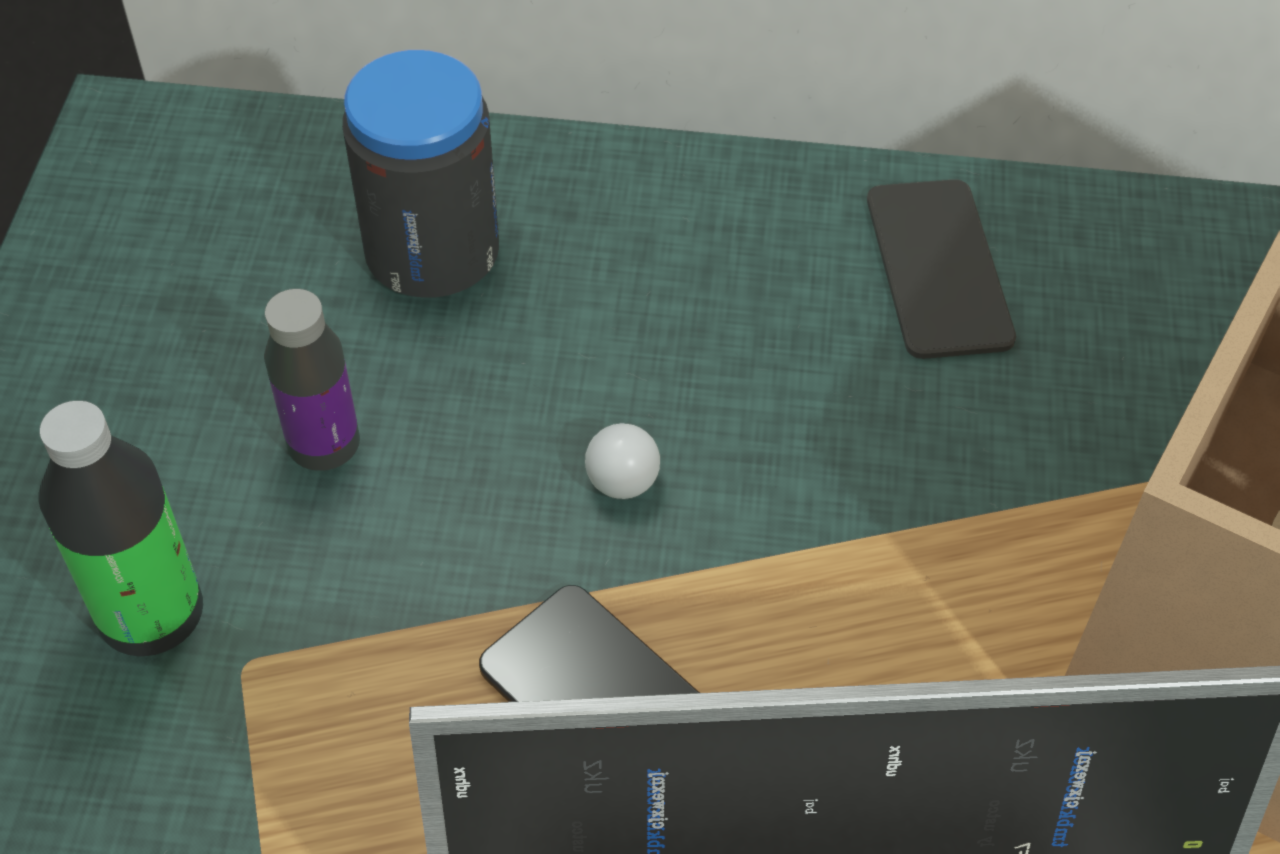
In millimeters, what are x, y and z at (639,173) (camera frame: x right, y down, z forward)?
(0, -168, 1176)

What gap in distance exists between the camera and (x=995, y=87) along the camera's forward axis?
1.291 metres

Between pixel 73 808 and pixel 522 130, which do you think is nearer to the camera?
pixel 73 808

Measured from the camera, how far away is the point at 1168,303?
43.86 inches

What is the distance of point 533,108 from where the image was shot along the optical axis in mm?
1363

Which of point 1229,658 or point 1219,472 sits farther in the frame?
point 1219,472

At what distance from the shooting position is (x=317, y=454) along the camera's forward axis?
3.343 ft

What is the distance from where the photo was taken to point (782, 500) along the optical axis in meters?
1.024

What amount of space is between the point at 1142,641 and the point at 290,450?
487 millimetres

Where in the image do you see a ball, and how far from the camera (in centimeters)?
(622, 461), 99.1 centimeters

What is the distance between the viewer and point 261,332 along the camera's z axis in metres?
1.093

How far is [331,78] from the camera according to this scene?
1363mm

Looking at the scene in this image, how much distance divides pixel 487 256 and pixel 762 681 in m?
0.328

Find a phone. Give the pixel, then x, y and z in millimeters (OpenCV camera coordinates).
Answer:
(940,269), at (189, -99, 1118)

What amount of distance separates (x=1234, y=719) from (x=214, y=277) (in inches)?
26.83

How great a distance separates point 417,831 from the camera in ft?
2.959

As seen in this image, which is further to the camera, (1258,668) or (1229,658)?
(1229,658)

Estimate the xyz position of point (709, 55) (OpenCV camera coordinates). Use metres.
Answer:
(0.051, -0.272, 1.299)

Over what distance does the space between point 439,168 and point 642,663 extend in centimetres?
30.5
